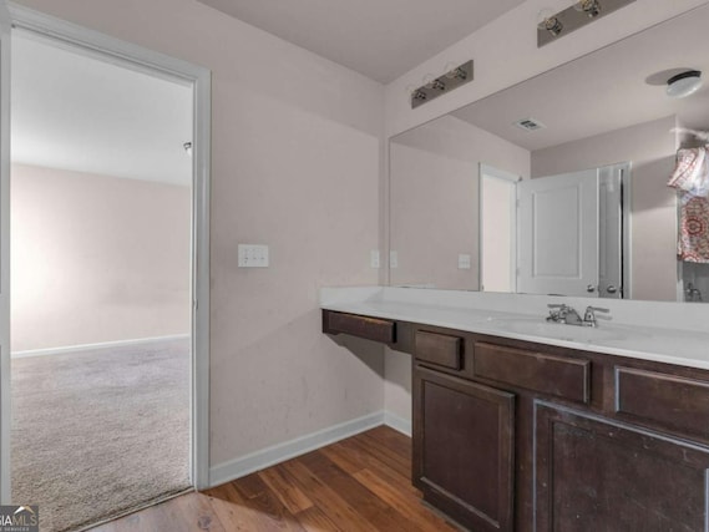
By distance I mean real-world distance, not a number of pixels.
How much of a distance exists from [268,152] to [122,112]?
1.79m

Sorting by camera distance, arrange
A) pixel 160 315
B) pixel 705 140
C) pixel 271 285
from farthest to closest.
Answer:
1. pixel 160 315
2. pixel 271 285
3. pixel 705 140

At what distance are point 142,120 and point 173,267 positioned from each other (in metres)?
2.87

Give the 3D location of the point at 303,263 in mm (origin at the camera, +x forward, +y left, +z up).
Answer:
(2100, 296, 14)

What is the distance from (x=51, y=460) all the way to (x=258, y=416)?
1.16 m

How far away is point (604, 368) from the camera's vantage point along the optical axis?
1.02 metres

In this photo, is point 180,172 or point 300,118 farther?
point 180,172

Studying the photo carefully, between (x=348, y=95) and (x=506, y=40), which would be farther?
(x=348, y=95)

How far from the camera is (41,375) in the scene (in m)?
3.60

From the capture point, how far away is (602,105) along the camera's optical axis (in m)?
1.54

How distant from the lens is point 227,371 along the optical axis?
184 centimetres

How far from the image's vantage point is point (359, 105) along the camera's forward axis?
237 centimetres

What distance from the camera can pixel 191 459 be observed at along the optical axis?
1.77 metres

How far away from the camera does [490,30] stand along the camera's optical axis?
1845mm

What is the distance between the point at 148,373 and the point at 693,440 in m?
4.10

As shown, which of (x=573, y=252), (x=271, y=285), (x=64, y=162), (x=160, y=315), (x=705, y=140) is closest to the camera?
(x=705, y=140)

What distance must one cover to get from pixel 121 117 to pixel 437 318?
308 cm

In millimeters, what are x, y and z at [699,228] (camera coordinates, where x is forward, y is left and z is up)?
(1289, -1242, 134)

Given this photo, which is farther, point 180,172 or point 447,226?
point 180,172

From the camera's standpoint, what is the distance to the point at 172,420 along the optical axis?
99.0 inches

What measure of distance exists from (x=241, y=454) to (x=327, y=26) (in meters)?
2.27

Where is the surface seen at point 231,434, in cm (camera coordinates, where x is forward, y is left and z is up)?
(184, 63, -86)

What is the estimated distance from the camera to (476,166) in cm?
204
